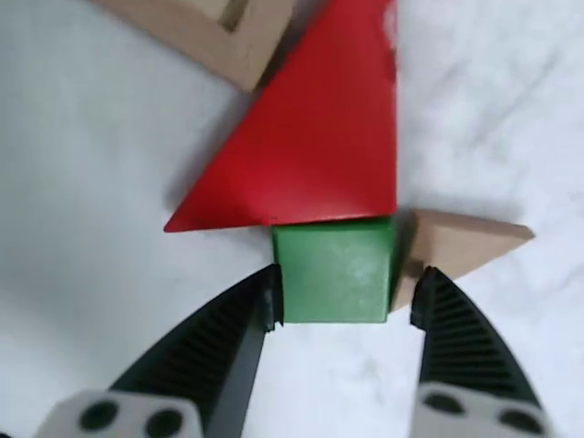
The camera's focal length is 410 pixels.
<question>Find the depth of the surface at (x=182, y=206).</question>
<answer>About 12.0 cm.</answer>
<question>How far from the camera would you say the green square block at (x=333, y=270) is?</question>
<answer>About 12.6 cm.</answer>
<question>What's the distance from my viewpoint to the red triangle at (x=319, y=147)?</question>
<answer>About 10.9 cm.</answer>
